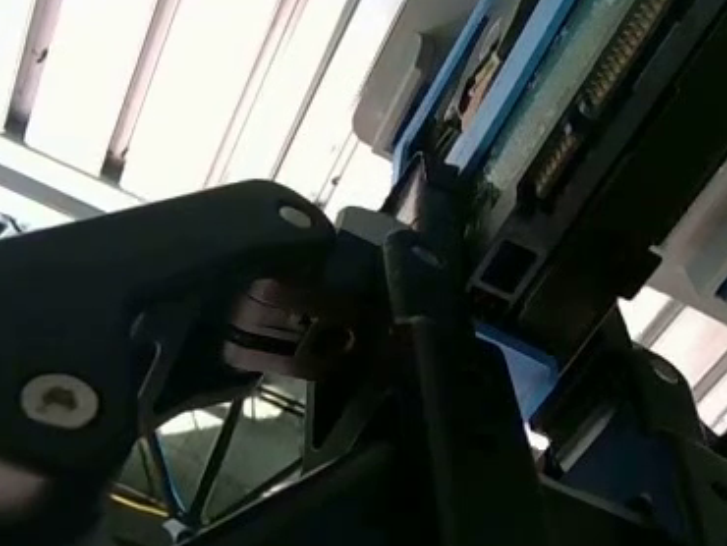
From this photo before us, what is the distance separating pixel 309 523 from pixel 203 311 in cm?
3.7

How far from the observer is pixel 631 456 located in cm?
10.5

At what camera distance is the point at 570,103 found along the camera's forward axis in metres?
0.11

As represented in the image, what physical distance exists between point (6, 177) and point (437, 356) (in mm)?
301

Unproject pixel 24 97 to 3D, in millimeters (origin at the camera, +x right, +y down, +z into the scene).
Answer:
(-134, -70, 326)

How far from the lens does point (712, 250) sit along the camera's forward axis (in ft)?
0.99

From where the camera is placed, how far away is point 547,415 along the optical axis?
0.13 m

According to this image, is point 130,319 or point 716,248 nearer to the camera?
point 130,319

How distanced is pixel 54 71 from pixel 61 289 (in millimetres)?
263

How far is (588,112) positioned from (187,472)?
1.54 metres

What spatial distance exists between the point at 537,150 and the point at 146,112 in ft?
0.78

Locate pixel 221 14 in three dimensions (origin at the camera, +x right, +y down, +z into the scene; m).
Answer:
(-0.052, -0.095, 0.296)

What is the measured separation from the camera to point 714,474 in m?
0.09

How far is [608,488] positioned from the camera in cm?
10.7

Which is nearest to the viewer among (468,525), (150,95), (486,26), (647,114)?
(468,525)

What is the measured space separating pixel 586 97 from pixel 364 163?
8.46 inches

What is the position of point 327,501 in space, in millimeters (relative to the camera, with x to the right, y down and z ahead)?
(-3, 22, 76)

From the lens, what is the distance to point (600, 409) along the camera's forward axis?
0.12m

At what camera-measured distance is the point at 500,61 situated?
166 mm

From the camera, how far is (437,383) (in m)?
0.09

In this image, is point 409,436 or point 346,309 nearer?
point 409,436

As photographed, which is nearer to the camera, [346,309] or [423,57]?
[346,309]

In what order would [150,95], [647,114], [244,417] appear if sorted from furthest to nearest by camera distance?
[244,417] > [150,95] > [647,114]
